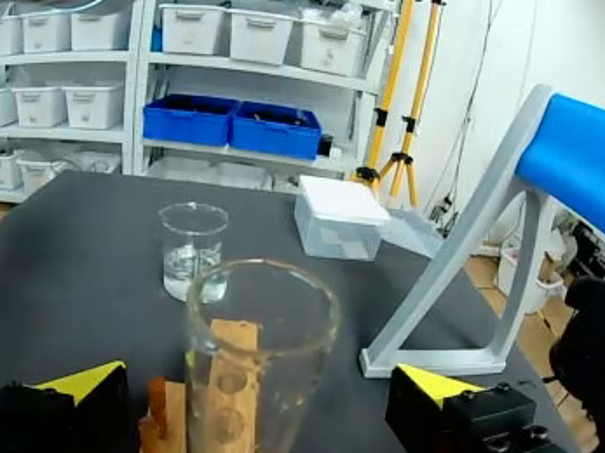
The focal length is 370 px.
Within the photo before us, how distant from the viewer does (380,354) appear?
0.296 m

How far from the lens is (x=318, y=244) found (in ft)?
1.545

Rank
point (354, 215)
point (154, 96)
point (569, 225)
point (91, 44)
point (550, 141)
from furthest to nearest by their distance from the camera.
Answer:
point (569, 225) → point (154, 96) → point (91, 44) → point (354, 215) → point (550, 141)

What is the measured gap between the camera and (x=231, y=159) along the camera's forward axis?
6.735ft

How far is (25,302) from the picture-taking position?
0.924ft

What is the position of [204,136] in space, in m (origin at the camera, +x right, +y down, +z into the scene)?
(-0.448, -0.423, 1.639)

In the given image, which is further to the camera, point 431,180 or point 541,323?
point 431,180

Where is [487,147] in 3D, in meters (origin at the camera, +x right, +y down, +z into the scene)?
(1.359, -0.580, 2.407)

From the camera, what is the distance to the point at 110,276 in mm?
355

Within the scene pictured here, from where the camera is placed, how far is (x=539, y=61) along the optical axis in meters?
2.148

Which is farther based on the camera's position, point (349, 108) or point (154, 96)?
point (349, 108)

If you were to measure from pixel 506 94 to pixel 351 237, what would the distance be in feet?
8.125

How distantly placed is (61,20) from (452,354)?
82.44 inches

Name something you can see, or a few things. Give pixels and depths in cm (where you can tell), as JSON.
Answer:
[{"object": "beaker", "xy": [194, 246]}, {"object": "white tip box", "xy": [342, 218], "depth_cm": 45.5}, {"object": "clear test tube", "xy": [244, 410]}]

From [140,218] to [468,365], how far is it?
17.69 inches

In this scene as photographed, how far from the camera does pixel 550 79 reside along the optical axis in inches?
86.96

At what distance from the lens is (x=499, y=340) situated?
12.69 inches

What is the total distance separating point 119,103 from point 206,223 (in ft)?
5.671
